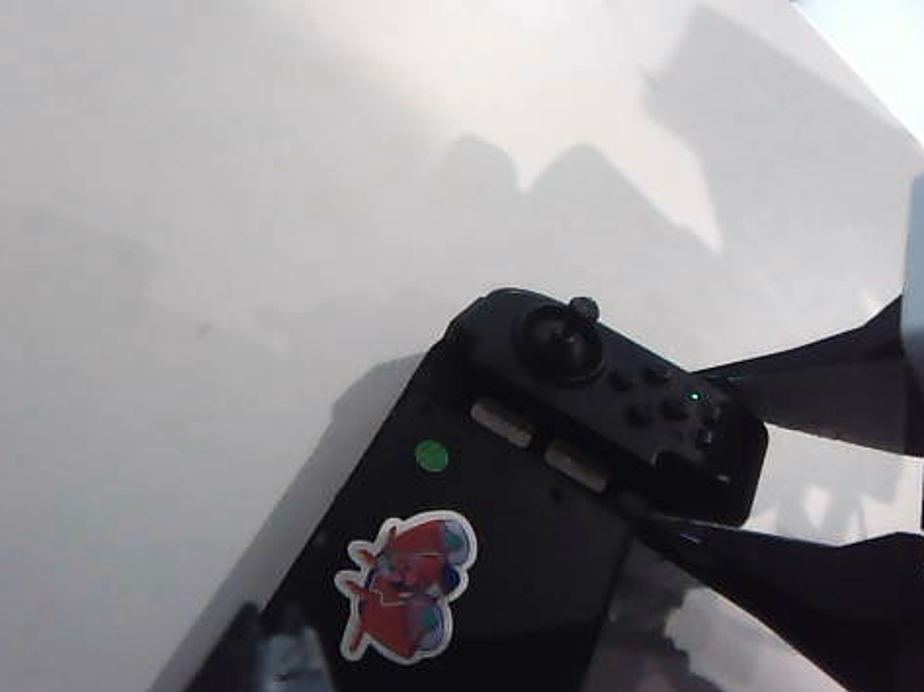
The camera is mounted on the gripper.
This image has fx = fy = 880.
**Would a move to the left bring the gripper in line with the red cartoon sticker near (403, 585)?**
nope

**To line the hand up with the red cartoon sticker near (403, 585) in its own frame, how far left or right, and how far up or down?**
0.022 m right; 0.106 m down

